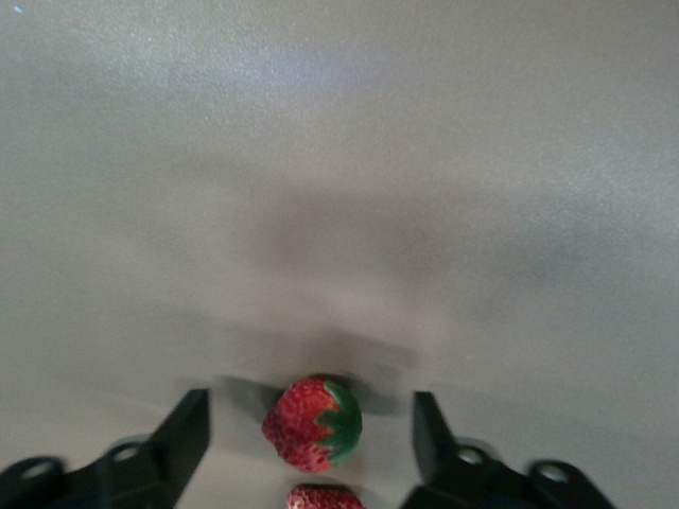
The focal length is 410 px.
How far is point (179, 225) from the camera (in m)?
0.146
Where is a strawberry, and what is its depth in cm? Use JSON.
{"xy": [312, 426], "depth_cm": 13.8}
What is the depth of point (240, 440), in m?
0.168
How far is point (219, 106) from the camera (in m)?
0.136
